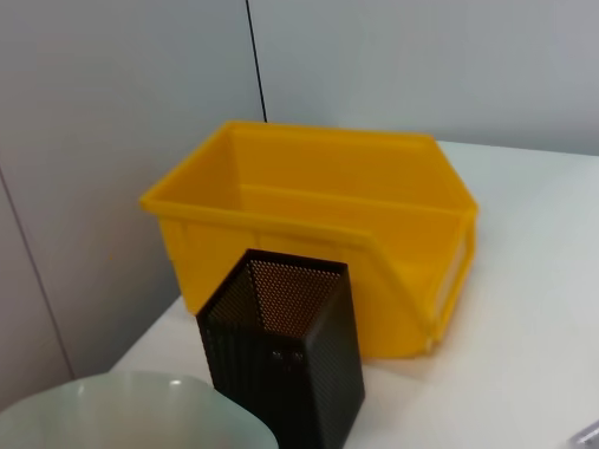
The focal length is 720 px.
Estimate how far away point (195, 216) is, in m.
0.51
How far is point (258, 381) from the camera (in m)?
0.42
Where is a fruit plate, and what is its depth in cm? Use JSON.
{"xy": [123, 412], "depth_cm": 45.6}
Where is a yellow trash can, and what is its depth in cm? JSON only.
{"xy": [325, 228], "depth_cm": 45.8}
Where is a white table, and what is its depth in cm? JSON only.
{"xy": [546, 235], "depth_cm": 61.6}
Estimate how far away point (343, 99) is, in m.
0.84
